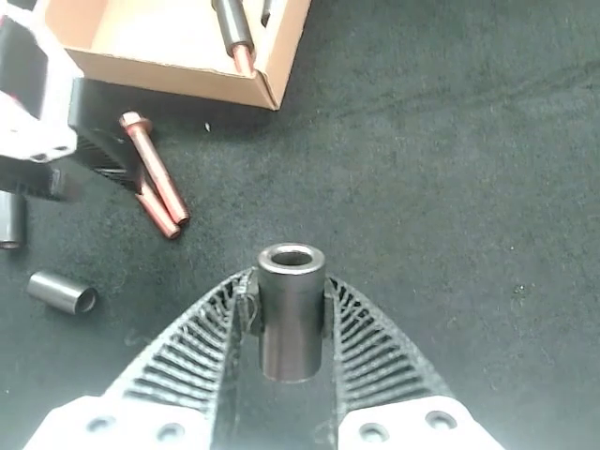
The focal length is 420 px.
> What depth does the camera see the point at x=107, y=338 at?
25.2cm
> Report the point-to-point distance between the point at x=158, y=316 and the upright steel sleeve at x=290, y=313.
15.3cm
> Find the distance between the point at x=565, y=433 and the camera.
19.5cm
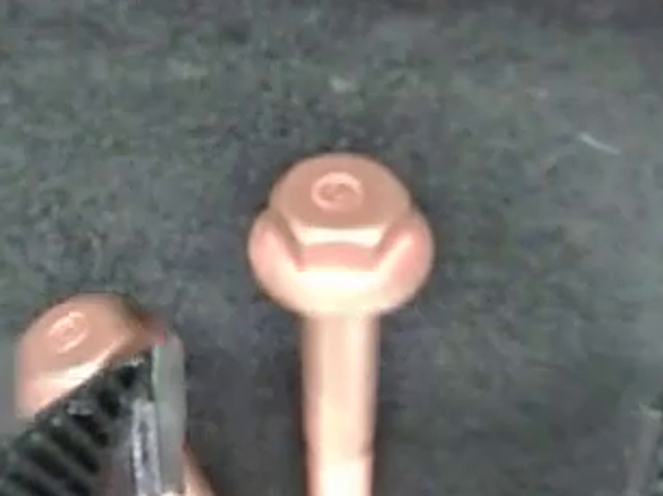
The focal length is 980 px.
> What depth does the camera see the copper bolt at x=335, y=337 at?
11.5cm
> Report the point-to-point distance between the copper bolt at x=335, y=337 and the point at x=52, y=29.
4.7cm
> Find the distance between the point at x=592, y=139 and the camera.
10.7cm
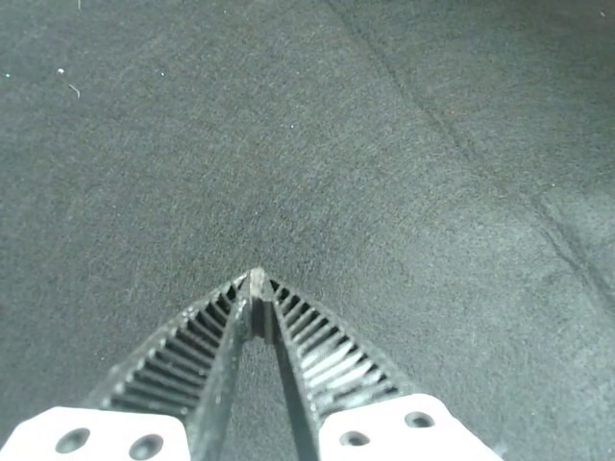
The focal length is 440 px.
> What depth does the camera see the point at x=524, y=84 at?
23.2cm
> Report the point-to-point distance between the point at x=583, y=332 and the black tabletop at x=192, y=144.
19.2cm
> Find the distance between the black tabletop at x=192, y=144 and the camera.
21.6cm
